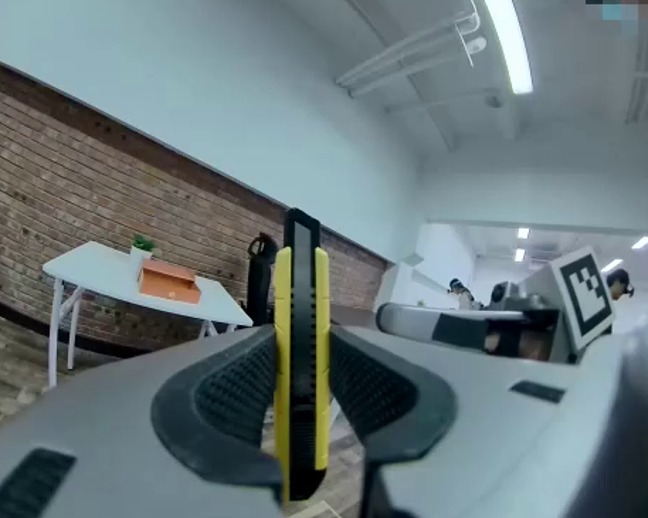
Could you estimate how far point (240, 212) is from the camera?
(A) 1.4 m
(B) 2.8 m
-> (A) 1.4 m
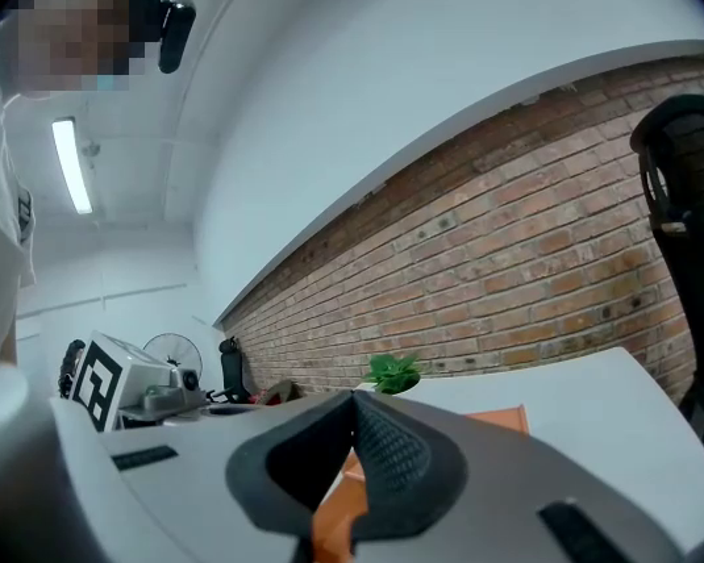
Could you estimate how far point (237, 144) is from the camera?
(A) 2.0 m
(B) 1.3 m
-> (B) 1.3 m
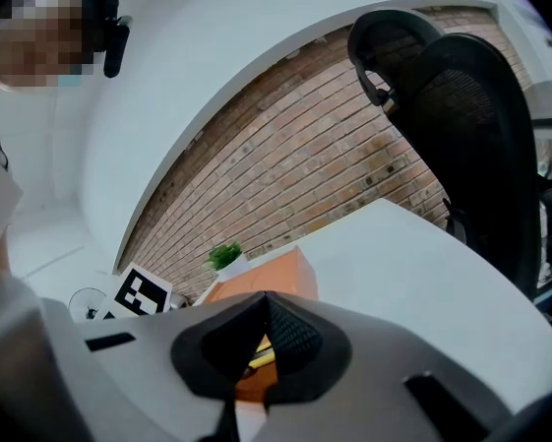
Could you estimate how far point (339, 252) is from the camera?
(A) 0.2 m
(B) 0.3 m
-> (B) 0.3 m
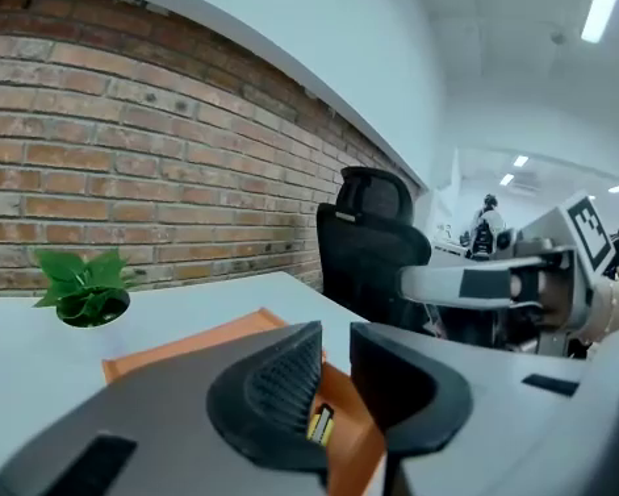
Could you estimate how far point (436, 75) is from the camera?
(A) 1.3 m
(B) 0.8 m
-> (A) 1.3 m
